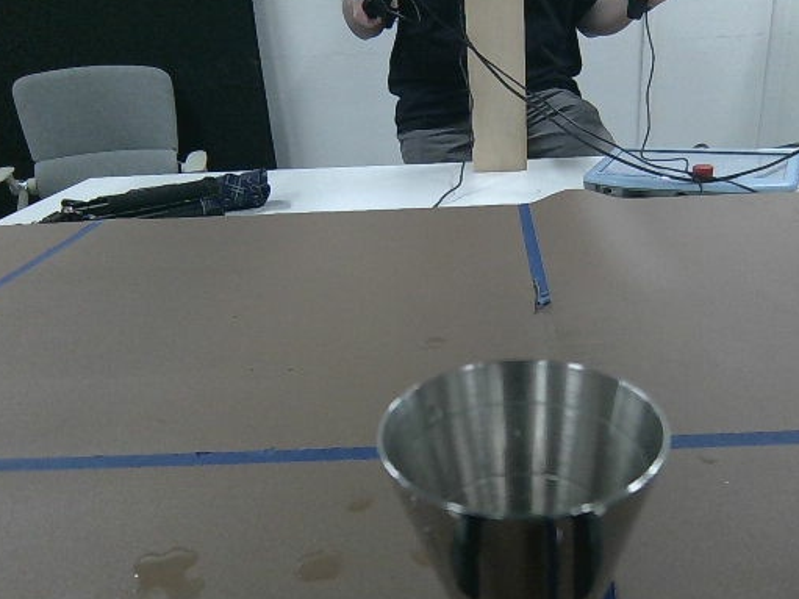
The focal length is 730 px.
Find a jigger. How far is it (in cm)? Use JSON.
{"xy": [521, 463], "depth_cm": 16.7}
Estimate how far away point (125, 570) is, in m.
0.265
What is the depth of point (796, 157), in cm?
110.2
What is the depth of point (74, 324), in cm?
47.3
